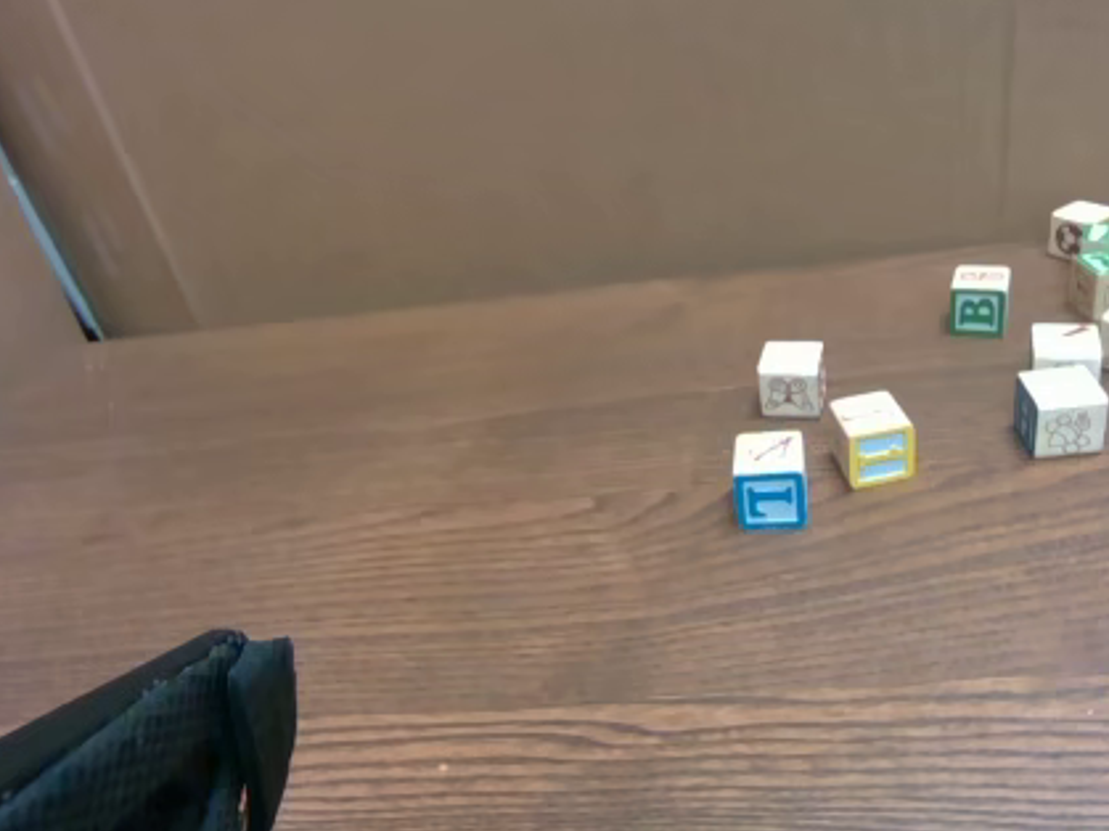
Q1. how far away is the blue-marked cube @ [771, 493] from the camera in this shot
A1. Approximately 37 cm.

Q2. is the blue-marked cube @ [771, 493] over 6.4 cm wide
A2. no

